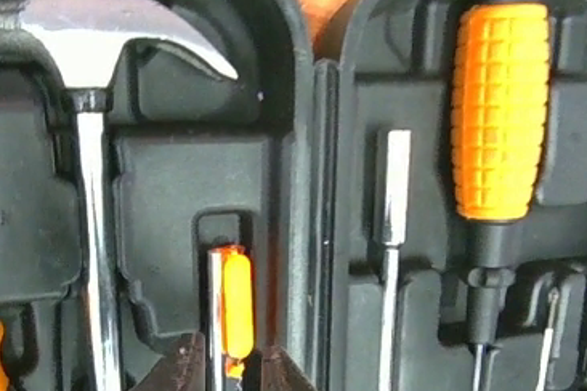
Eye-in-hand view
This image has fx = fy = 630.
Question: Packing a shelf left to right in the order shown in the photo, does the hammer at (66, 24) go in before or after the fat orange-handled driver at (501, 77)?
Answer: before

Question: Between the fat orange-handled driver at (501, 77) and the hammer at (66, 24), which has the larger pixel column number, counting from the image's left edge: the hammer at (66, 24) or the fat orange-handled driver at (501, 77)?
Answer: the fat orange-handled driver

